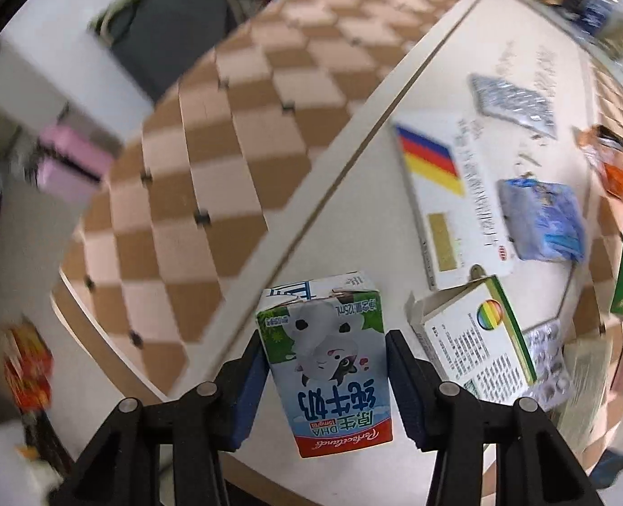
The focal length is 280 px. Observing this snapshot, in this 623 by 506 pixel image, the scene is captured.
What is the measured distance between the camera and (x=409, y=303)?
0.724 feet

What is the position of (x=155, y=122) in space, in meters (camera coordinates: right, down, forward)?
(-0.196, -0.163, 0.281)

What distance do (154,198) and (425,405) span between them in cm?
29.7

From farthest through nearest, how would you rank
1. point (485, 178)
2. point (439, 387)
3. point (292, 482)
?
point (485, 178)
point (292, 482)
point (439, 387)

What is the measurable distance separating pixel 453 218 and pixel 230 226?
20.4 cm

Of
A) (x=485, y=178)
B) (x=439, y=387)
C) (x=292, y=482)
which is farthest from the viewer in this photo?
(x=485, y=178)

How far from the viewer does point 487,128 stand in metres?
0.248

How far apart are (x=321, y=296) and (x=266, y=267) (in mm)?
139

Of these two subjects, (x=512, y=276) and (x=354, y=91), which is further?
(x=354, y=91)

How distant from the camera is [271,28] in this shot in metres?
0.303

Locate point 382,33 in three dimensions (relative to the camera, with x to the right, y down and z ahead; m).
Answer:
(0.092, -0.305, 0.287)

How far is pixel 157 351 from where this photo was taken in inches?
9.04

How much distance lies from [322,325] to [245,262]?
152mm

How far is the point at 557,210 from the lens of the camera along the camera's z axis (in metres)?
0.210

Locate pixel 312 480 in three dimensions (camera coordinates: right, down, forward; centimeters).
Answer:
(-0.2, 21.5, 19.9)

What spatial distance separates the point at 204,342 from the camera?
228 millimetres

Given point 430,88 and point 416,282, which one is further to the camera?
point 430,88

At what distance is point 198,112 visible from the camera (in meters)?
0.277

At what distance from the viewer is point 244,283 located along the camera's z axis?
23.5cm

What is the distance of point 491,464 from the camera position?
0.580 ft

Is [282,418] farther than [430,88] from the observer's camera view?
No

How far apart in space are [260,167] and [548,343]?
0.342 meters

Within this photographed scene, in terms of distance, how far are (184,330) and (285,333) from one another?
0.570 ft
